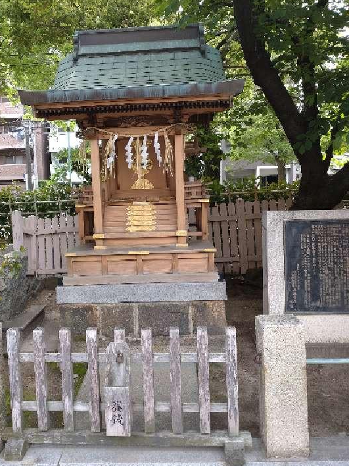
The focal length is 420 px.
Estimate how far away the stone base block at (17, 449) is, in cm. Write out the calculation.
Edges: (4, 448), (27, 448)
Physical size ~ 19.1 cm
Apparent size = 27 - 4 = 23 px
Depth = focal length * physical size / apparent size = 420 * 19.1 / 23 = 348.8 cm
